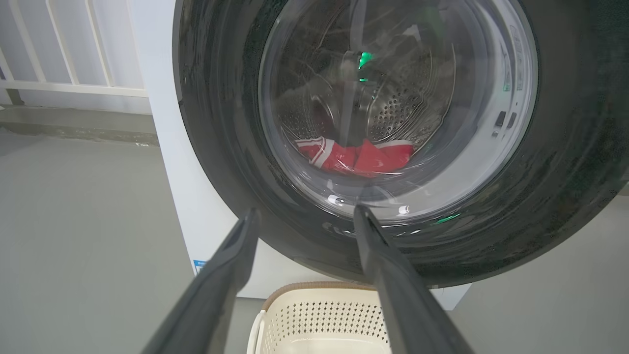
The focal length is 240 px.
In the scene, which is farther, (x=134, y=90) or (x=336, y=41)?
(x=134, y=90)

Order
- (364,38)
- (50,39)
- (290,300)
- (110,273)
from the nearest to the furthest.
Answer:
(364,38) < (290,300) < (110,273) < (50,39)

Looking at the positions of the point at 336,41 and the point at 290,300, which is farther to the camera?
the point at 290,300

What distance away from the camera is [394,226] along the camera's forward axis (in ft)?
1.179

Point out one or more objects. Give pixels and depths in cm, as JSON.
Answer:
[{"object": "clothes", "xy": [363, 157], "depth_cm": 42.2}]

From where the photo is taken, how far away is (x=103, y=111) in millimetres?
1069

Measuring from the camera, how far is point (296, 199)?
0.353 metres

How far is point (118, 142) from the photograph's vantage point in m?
1.029

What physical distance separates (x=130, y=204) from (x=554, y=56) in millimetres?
986

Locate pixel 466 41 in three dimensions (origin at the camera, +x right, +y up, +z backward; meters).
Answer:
(0.188, 0.156, -0.290)

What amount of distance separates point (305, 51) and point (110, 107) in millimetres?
1162

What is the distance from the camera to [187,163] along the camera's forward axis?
1.151 ft

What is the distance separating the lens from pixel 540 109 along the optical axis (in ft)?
0.878

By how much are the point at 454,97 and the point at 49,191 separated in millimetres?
1142

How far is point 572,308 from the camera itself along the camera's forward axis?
582 millimetres

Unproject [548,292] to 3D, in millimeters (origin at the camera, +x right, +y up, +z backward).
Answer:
(642, -336, -624)

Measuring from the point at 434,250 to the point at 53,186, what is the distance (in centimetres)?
112.0

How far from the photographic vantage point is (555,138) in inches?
10.84
